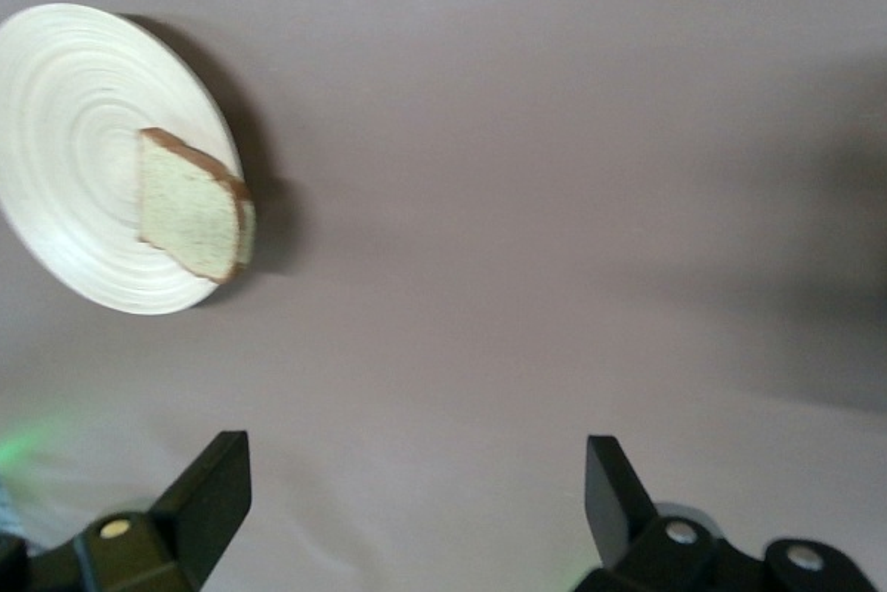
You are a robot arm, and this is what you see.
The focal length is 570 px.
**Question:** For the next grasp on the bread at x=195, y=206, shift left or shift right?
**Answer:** left

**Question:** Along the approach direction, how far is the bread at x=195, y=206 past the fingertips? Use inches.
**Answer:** 13.7

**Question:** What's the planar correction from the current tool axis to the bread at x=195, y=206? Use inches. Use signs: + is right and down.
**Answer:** [-8.6, -1.9]

